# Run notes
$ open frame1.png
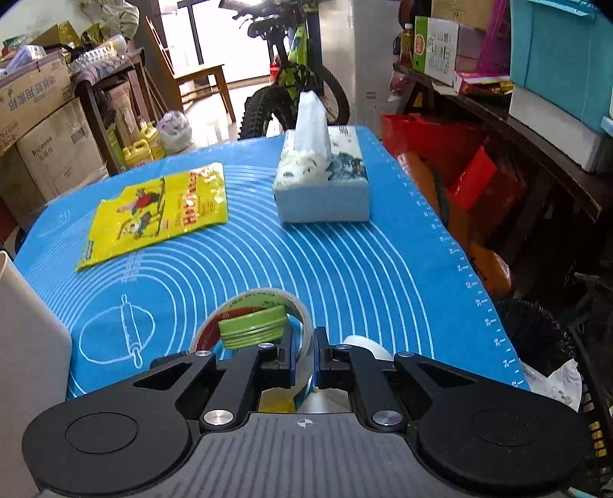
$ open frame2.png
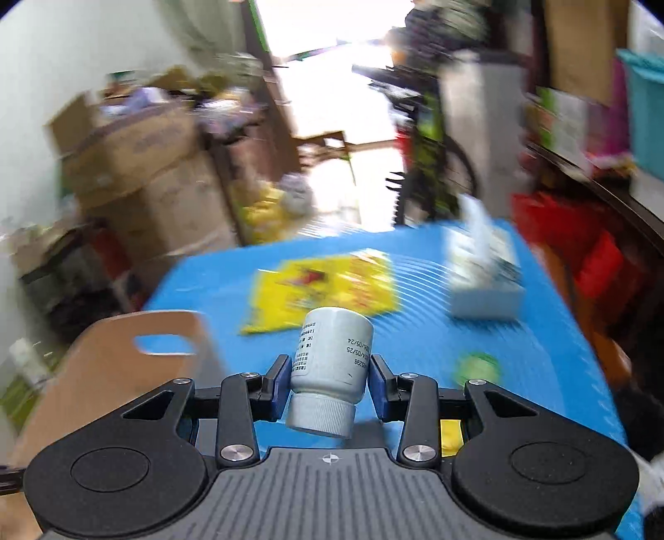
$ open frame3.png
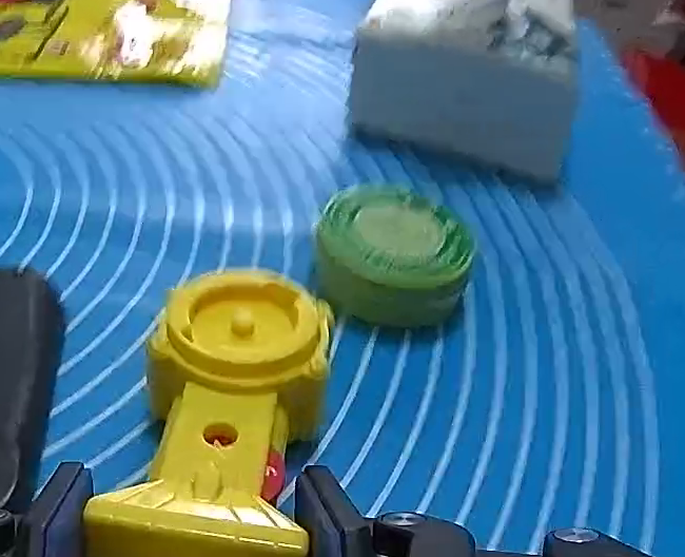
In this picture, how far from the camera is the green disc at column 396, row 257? Around 23.2 centimeters
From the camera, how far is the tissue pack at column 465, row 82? Around 30.3 centimeters
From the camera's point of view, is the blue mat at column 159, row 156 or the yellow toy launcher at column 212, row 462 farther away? The blue mat
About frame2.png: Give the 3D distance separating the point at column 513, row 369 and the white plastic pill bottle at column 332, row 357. Around 25.3 centimeters
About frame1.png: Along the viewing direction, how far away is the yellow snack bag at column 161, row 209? Around 33.3 centimeters
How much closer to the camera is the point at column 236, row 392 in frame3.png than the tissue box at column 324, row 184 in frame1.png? 9.3 centimeters
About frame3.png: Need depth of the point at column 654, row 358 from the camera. Around 24.5 centimeters
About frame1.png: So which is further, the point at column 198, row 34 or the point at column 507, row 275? The point at column 198, row 34
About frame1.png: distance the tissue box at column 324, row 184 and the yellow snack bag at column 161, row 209 Around 21.9 centimeters
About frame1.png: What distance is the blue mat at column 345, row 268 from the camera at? Around 25.2 centimeters
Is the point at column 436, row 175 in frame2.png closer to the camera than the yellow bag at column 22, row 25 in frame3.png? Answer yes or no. No
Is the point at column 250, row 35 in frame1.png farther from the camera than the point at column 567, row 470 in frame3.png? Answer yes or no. Yes
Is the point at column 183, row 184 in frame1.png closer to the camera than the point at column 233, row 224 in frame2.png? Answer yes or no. Yes
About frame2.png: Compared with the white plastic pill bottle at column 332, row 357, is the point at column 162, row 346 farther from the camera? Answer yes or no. Yes
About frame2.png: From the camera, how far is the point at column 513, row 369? Around 27.8 centimeters
